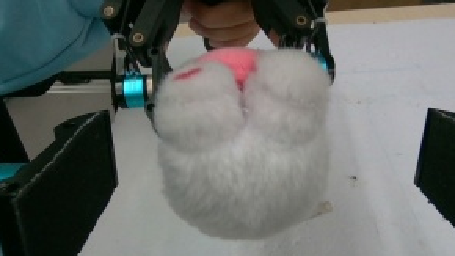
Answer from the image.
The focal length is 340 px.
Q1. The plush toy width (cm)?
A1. 4.1 cm

